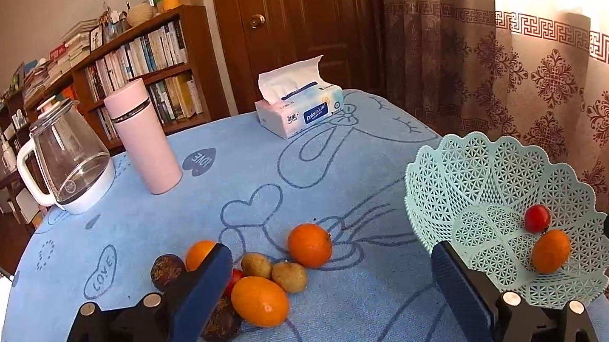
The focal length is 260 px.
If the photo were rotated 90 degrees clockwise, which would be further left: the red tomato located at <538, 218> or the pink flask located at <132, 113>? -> the red tomato
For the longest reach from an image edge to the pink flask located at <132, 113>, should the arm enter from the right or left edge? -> right
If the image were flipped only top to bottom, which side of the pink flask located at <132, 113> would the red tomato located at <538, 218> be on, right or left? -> right
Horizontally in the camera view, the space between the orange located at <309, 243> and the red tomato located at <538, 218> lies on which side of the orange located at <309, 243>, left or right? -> right
